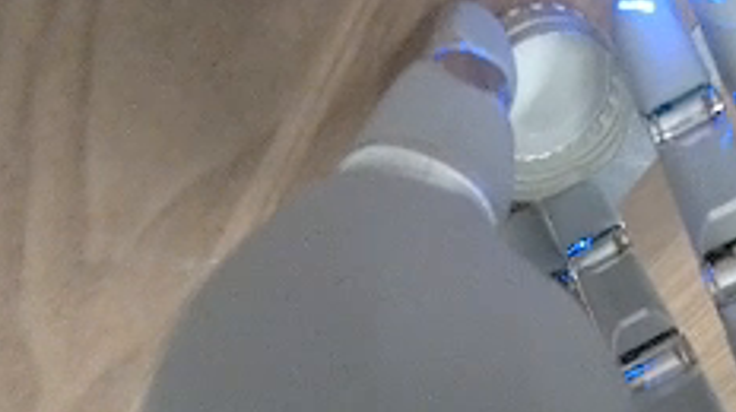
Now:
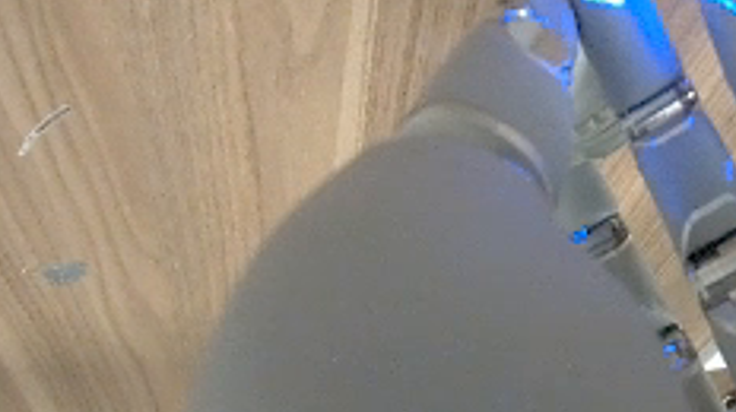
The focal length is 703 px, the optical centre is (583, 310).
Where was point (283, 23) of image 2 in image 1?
[26, 386]
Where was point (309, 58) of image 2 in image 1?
out of view
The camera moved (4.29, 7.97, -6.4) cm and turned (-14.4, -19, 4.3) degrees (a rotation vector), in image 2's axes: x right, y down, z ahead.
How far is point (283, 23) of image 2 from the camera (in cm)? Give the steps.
Same point in image 1: (26, 386)
Lens distortion: small, but non-square pixels can throw off triangulation
Depth by eye ~ 27.5 cm
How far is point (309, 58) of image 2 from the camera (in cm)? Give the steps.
Same point in image 1: out of view, so can't triangulate
Depth by eye ~ 29.2 cm
